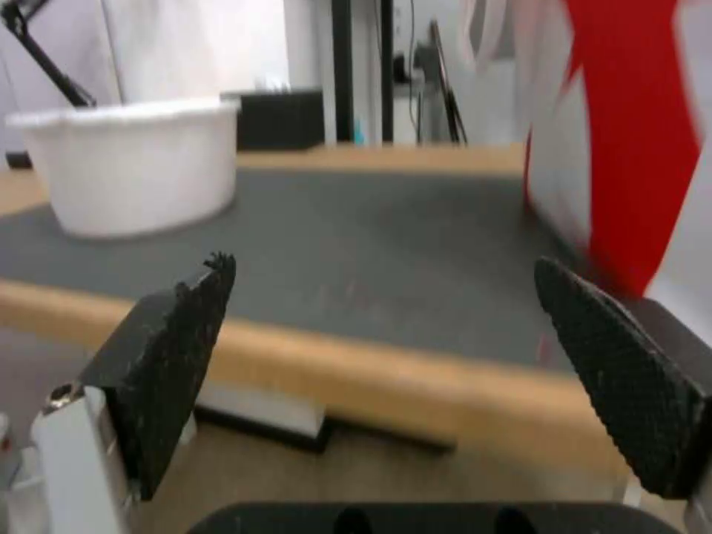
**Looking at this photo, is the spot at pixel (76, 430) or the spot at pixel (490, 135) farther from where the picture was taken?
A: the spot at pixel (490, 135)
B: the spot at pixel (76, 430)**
A

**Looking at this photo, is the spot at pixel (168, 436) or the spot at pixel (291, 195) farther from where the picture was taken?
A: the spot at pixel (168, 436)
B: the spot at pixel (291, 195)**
B

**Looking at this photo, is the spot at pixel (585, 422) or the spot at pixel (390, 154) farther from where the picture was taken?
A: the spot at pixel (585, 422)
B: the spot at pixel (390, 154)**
B

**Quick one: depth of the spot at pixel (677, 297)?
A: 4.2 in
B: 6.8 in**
B

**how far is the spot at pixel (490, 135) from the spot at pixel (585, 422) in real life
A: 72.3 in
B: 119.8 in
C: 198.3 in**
B

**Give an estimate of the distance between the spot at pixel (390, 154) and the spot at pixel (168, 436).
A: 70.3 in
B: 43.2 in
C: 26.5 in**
C

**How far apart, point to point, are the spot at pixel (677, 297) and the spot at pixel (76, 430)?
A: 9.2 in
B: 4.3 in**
A

